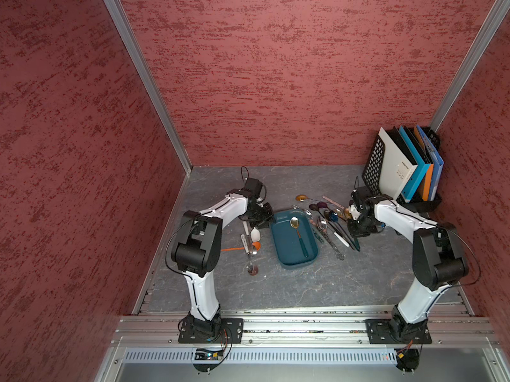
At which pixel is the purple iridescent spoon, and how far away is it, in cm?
(316, 207), 106.9 cm
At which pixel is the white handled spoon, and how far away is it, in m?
(335, 234), 0.973 m
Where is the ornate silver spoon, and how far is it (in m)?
(322, 222), 0.984 m
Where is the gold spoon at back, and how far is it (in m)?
(302, 197), 1.113 m
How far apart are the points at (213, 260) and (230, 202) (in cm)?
17.5
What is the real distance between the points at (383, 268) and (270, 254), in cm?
44.7
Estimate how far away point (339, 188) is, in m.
1.15
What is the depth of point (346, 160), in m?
1.23
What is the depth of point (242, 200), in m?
0.69
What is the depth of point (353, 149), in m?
1.18
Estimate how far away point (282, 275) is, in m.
0.88
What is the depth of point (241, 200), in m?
0.69
